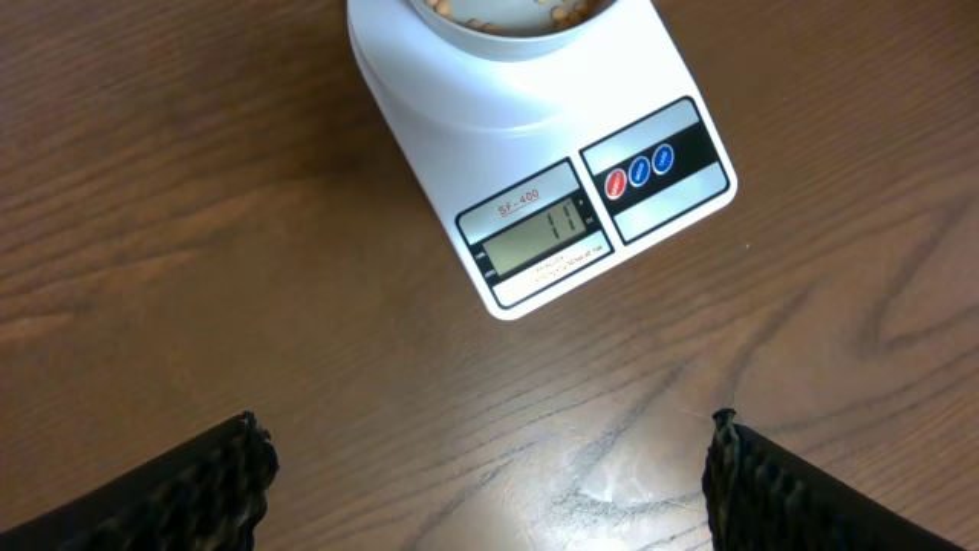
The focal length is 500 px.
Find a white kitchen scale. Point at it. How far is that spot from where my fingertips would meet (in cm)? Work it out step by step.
Where the fingertips would meet: pixel (489, 452), depth: about 9.5 cm
White kitchen scale: pixel (520, 138), depth: about 25.3 cm
Ahead = object depth - fingertip depth = 25.3 - 9.5 = 15.8 cm
Right of the fingertips: about 1.4 cm
Down from the fingertips: about -10.4 cm
Distance = sqrt(ahead^2 + right^2 + down^2) = sqrt(15.8^2 + 1.4^2 + (-10.4)^2) = 19.0 cm
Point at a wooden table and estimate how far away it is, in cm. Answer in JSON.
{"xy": [153, 231], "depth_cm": 26.5}
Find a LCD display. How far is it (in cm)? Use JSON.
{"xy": [539, 233], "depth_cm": 25.7}
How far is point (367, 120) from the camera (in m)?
0.273
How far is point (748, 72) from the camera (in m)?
0.284
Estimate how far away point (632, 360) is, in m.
0.276
